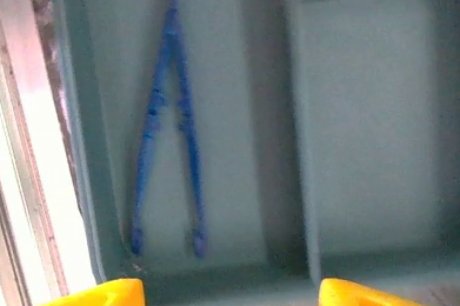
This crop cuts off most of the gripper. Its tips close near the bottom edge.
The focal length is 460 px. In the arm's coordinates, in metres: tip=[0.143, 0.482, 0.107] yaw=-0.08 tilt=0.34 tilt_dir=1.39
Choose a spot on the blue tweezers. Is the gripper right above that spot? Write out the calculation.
Blue tweezers: pixel (191, 139)
Going straight down, the gripper lands at: (225, 189)
Error right in the picture ≈ -0.013 m
Error up in the picture ≈ 0.020 m
Picture right, in the arm's axes = (cos(yaw), sin(yaw)) = (cos(-0.08), sin(-0.08)) = (0.997, -0.080)
Picture up, in the arm's axes = (-sin(yaw), cos(yaw)) = (0.080, 0.997)
Move = error right * picture right + error up * picture up = -0.013 * (0.997, -0.080) + 0.020 * (0.080, 0.997) = (-0.011, 0.021) m
Target = tip + move = (0.143, 0.482) + (-0.011, 0.021) = (0.132, 0.503) m
Distance to move = sqrt((-0.011)^2 + 0.021^2) = 0.024 m
Lined up (within 0.02 m)? 0.024 >= 0.02, so no
